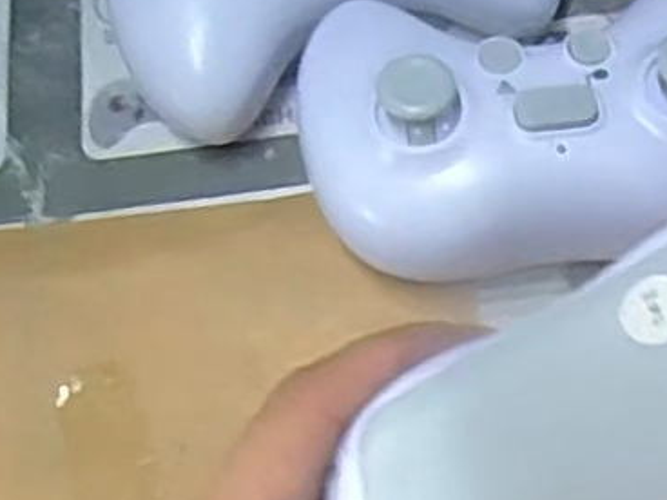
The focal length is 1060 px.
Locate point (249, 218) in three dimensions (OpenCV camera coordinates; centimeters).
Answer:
(-2.0, -0.8, 27.1)

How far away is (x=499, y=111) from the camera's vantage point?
22.6 centimetres

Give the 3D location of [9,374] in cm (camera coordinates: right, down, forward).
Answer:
(-7.4, 2.9, 26.0)

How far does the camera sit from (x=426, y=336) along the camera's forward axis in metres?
0.18

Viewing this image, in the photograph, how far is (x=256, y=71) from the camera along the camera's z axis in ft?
0.87

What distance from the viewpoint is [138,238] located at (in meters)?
0.27

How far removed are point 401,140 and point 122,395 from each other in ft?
0.30

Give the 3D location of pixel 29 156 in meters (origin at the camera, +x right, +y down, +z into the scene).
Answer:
(-0.077, -0.024, 0.289)

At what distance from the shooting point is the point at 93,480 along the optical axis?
24.8cm

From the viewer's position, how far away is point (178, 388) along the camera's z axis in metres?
0.26

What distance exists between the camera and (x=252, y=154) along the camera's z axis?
280 mm

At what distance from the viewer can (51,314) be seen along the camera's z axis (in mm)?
266

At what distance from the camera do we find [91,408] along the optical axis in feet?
0.84
